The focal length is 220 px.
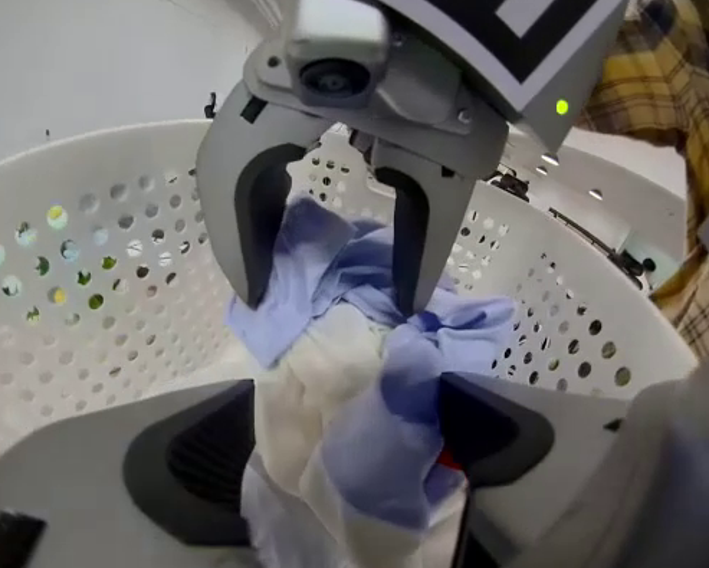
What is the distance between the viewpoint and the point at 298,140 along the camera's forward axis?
0.093 m

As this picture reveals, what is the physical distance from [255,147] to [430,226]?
10.3cm

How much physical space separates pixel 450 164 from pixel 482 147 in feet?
0.075

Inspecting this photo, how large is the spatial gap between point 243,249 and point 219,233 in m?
0.017

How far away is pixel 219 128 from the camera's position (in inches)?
3.48

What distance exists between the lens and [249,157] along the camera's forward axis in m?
0.094

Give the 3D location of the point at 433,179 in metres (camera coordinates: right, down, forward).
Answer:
(0.043, -0.055, 0.106)

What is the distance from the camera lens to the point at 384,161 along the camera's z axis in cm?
10.1

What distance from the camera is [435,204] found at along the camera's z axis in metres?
0.111

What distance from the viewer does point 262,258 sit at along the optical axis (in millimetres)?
127

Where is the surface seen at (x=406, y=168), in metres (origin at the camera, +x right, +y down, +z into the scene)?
(0.027, -0.059, 0.103)

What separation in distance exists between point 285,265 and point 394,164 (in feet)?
0.282

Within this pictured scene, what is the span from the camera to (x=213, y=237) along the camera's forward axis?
0.110 metres

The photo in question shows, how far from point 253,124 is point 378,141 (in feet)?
0.214

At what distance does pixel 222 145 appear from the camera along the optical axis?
91 mm

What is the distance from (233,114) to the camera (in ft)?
0.285

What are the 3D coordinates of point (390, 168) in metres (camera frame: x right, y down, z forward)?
(0.019, -0.059, 0.104)
